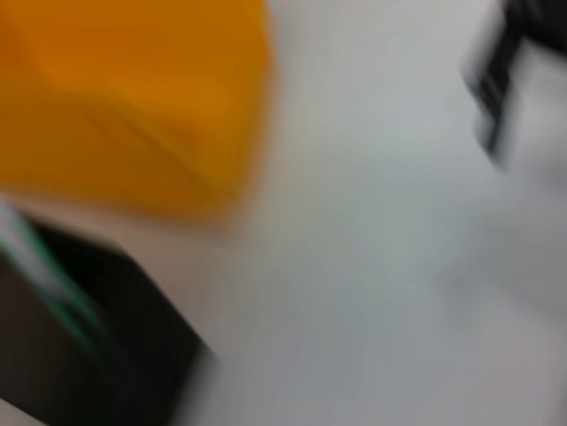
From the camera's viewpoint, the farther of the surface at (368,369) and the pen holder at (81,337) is the surface at (368,369).
